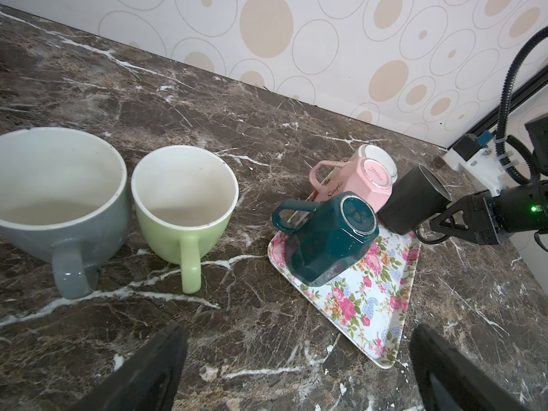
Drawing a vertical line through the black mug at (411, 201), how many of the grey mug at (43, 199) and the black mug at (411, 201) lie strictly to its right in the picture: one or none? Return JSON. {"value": "none"}
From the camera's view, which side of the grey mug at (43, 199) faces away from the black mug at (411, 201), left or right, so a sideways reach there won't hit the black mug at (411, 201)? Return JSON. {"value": "left"}
